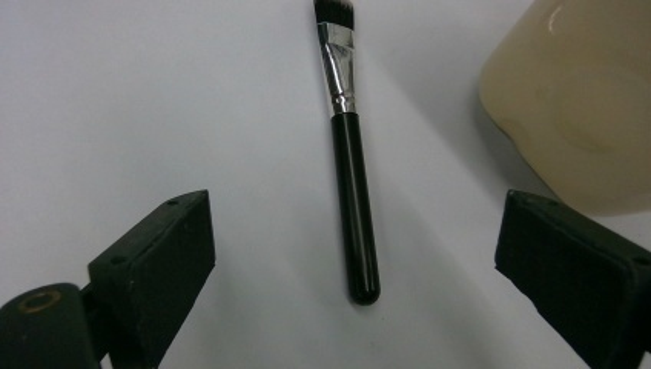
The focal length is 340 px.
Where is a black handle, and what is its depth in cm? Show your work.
Pixel: (349, 156)
Edge pixels: (343, 114), (366, 303)
Size in the image = √((366 - 343)² + (303 - 114)²) = 190 px
Real size ≈ 7.4 cm
Depth = focal length · real size / size in the image = 340 · 7.4 / 190 = 13.2 cm
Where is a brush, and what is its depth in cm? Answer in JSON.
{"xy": [344, 119], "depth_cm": 13.7}
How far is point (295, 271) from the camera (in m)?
0.128
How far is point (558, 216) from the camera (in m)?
0.076
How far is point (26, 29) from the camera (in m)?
0.151
